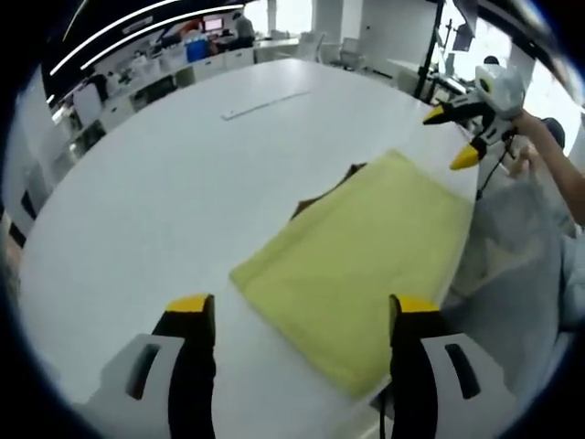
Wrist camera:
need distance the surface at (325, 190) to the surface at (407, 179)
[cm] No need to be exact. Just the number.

16

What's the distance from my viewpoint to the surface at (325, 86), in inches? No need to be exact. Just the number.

23

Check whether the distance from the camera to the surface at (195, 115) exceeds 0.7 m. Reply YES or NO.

NO

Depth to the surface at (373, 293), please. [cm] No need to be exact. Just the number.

20

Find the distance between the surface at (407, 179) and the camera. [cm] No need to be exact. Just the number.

31

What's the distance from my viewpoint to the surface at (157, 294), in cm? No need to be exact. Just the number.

19

